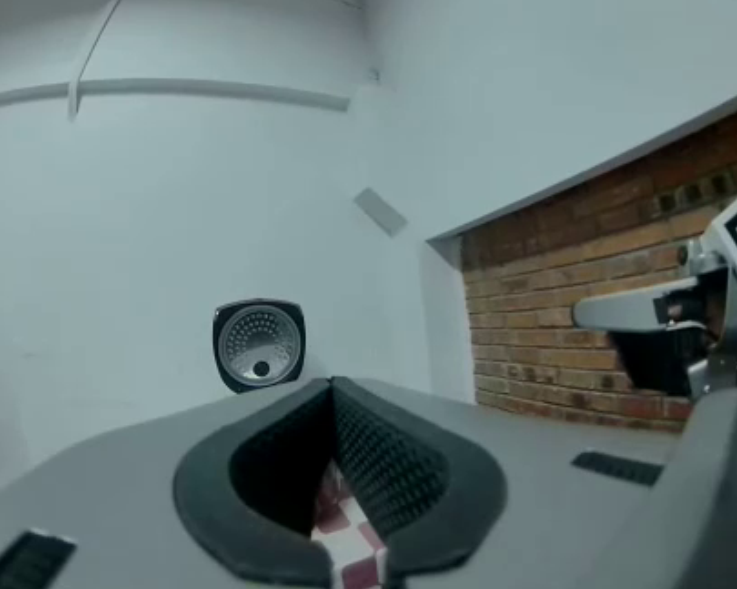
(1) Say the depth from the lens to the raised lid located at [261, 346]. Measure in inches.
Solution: It's 29.2 in away.
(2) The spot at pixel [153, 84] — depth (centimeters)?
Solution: The depth is 69.7 cm.
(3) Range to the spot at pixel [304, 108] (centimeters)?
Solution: It's about 103.2 cm away.
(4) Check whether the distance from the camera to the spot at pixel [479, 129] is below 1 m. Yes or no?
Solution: Yes.
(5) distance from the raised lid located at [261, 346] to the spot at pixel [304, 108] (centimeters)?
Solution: 103.3 cm or so.
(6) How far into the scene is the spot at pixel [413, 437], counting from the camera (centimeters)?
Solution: 7.4 cm from the camera.
